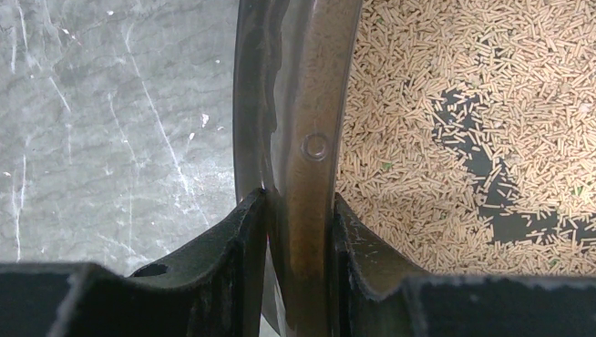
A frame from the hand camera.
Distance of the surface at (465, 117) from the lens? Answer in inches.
Roughly 8.0 in.
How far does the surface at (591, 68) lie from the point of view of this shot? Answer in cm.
Roughly 19.0 cm.
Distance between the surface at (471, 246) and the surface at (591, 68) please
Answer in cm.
Roughly 11.6 cm.
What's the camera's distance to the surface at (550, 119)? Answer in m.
Roughly 0.202 m.
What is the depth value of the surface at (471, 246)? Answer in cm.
Roughly 23.2 cm.
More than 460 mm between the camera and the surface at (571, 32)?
No.
